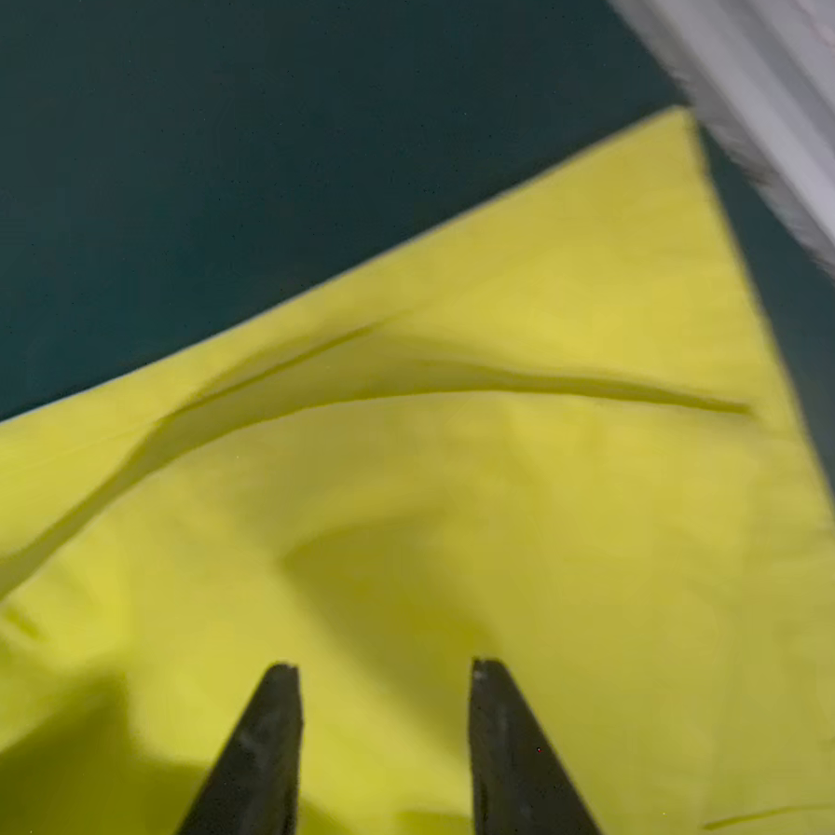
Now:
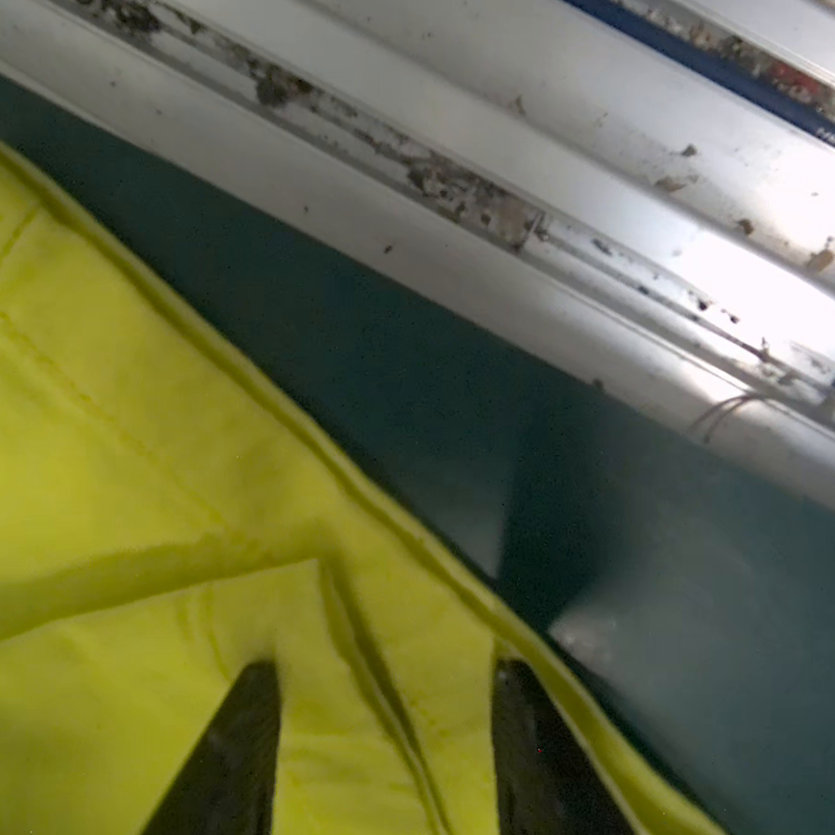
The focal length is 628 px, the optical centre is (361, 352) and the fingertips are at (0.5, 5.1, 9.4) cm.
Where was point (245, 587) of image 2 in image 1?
[703, 416]
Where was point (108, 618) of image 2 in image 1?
[606, 404]
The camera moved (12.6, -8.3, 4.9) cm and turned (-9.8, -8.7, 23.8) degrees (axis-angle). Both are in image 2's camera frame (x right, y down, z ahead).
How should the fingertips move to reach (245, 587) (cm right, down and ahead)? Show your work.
Same point in image 1: (703, 416)
Lens distortion: small
Corrected for the turn = (703, 416) rotated by (9.8, 8.7, -23.8) degrees = (817, 130)
Shift in x = 817 - 245 = 572 px
Pixels from centre = 817 - 361 = 456 px
Depth = (focal length * move right - pixels from centre * move ahead) / shift = (628 * 12.6 - 456 * 4.9) / 572 = (7912.8 - 2234.4) / 572 = 5678.4 / 572 = 9.9 cm
Right of the camera ≈ -1.8 cm
Down from the camera ≈ 3.5 cm
Offset = (right, down, depth) - fingertips = (-1.8, 3.5, 9.9) - (0.5, 5.1, 9.4) = (-2.3, -1.6, 0.5) cm
Between the fingers? maybe
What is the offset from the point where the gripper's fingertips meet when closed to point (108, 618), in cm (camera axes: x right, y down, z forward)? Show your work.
Same point in image 1: (606, 404)
Lens distortion: small
Corrected for the turn = (606, 404) rotated by (9.8, 8.7, -23.8) degrees = (703, 165)
Shift in x = 703 - 108 = 595 px
Pixels from centre = 703 - 361 = 342 px
Depth = (focal length * move right - pixels from centre * move ahead) / shift = (628 * 12.6 - 342 * 4.9) / 595 = (7912.8 - 1675.8) / 595 = 6237 / 595 = 10.5 cm
Right of the camera ≈ -4.2 cm
Down from the camera ≈ 4.2 cm
Offset = (right, down, depth) - fingertips = (-4.2, 4.2, 10.5) - (0.5, 5.1, 9.4) = (-4.7, -0.9, 1.1) cm
Between the fingers? maybe
